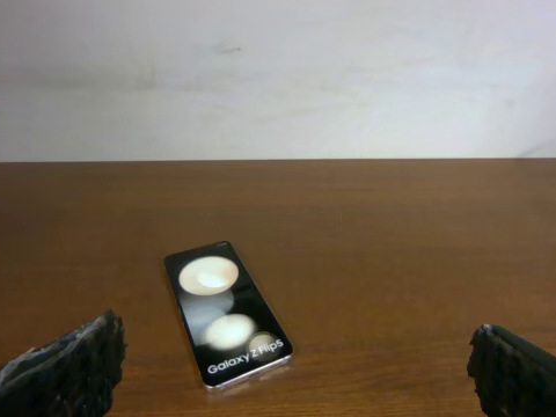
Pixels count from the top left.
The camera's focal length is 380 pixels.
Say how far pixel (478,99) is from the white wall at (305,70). 28.3 centimetres
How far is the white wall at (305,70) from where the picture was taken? 55.0 centimetres
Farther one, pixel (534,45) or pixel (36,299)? Pixel (534,45)
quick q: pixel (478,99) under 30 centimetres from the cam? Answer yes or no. No
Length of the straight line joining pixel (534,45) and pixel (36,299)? 71.1 centimetres
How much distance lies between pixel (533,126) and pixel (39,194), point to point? 76.2 centimetres
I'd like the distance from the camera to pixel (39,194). 52.7 centimetres
